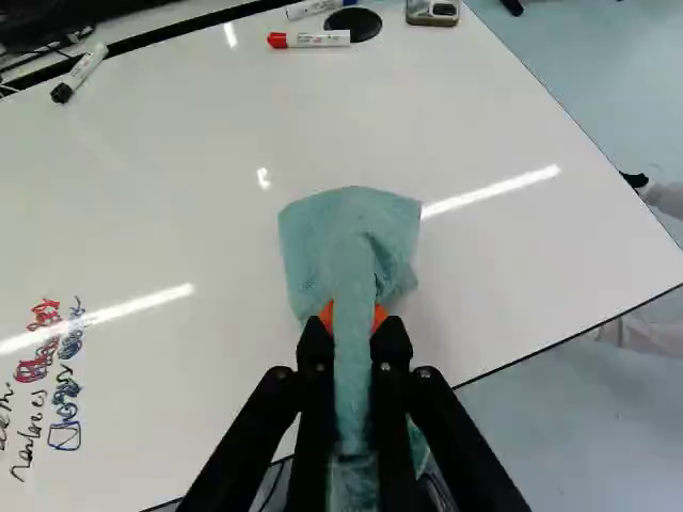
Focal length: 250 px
### The spot at (134, 253) from the spot at (215, 192), distance? In inches, please. Roughly is fine.
4 inches

### Is the camera closer to the spot at (95, 413) than to the spot at (338, 77)?
yes

### Depth-wise, which is further back, the spot at (215, 192) or the spot at (573, 411)?
the spot at (573, 411)

### Please report the distance between the lens and the spot at (359, 178). In inches, please. Roughly is fine.
12 inches

### From the camera, how far is the spot at (134, 253)? In inches, please. Roughly is fine.
11 inches

### How far is it from the spot at (338, 77) over to the spot at (573, 411)? In inches, please. Roughly is fine.
47 inches

### What distance is the spot at (229, 95) from the camera at? In inches, please. Roughly is fine.
14 inches

### distance the spot at (359, 178) and the spot at (229, 95)
In inches, please. Roughly is fine.
9 inches

